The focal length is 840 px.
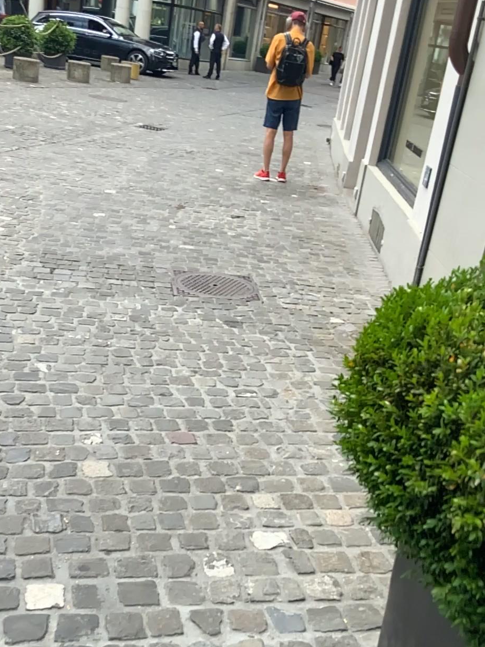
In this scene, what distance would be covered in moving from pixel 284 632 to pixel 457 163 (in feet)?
9.20

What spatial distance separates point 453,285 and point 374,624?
3.54 feet

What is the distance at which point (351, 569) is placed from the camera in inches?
90.3

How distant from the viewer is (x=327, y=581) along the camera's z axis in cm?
224

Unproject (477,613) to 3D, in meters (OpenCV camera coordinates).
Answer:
(0.30, 0.37, 1.06)

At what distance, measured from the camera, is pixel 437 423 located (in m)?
1.11

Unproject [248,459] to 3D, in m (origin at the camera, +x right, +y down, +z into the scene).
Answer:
(0.02, 0.47, 2.90)

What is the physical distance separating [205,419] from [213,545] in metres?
0.84

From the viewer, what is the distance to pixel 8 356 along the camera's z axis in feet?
11.5

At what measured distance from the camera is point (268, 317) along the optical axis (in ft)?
14.9

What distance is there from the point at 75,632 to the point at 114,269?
10.4 ft

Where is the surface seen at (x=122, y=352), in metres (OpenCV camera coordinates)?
(-0.54, 0.13, 3.73)

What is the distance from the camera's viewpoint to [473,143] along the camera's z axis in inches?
159

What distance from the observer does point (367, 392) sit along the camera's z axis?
134cm

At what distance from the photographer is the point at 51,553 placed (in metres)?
2.23

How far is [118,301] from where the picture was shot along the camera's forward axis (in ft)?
14.5
